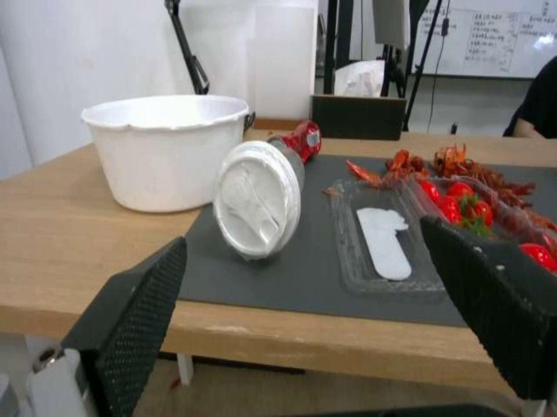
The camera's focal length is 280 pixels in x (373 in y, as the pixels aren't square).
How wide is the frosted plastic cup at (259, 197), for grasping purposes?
83 mm
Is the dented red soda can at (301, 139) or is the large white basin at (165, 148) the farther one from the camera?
the dented red soda can
